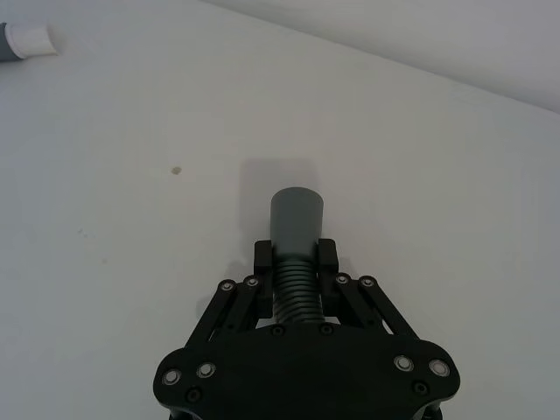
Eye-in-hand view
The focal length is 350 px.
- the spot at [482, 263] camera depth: 18.1 centimeters
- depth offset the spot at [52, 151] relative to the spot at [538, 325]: 4.4 centimeters
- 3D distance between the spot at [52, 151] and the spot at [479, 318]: 25.8 centimeters
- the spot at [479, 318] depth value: 16.8 centimeters
